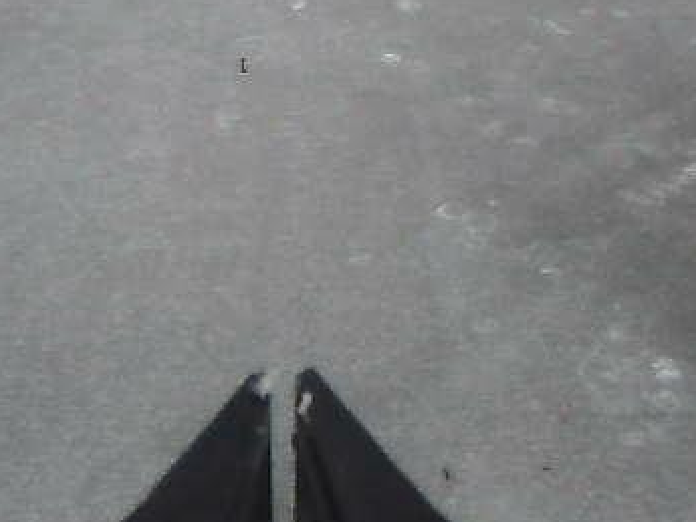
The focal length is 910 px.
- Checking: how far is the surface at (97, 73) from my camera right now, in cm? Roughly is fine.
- about 45cm
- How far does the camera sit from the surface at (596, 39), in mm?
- about 504mm
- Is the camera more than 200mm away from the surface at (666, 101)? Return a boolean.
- true
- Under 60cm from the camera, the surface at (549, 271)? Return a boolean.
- true
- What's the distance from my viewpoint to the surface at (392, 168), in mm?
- about 395mm
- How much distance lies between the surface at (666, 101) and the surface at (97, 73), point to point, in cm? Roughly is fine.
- about 28cm
